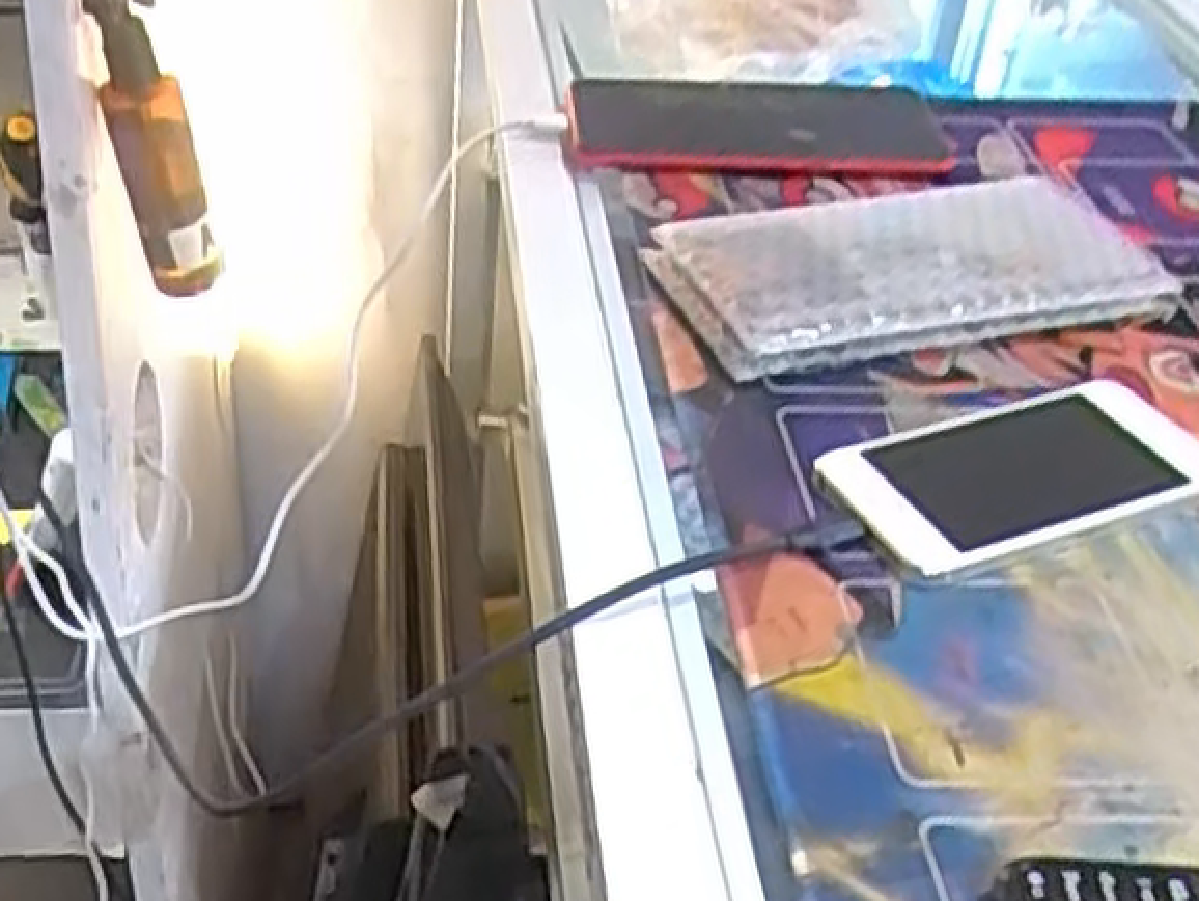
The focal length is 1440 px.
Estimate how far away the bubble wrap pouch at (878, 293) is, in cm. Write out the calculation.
Edges: (677, 307), (1135, 242)
Physical span: about 17.4 cm
Span in the image = sqrt((1135 - 677)^2 + (307 - 242)^2) = 463 px
Distance = focal length * physical span / span in the image = 1440 * 17.4 / 463 = 54.1 cm
